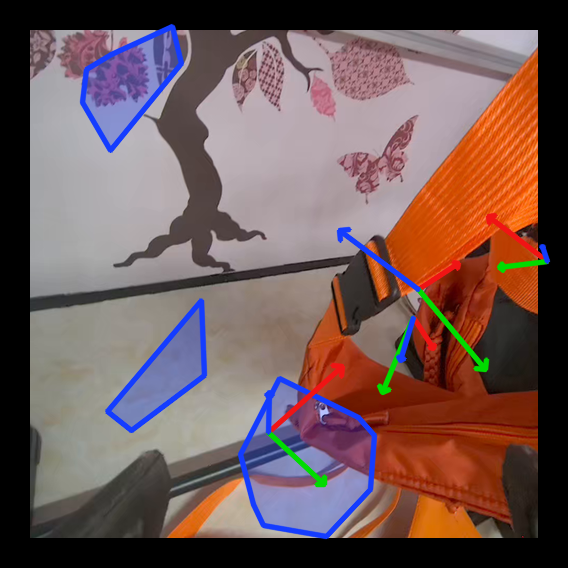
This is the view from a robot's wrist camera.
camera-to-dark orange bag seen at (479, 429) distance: 23.6 cm
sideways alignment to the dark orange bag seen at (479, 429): right: 9.9 cm
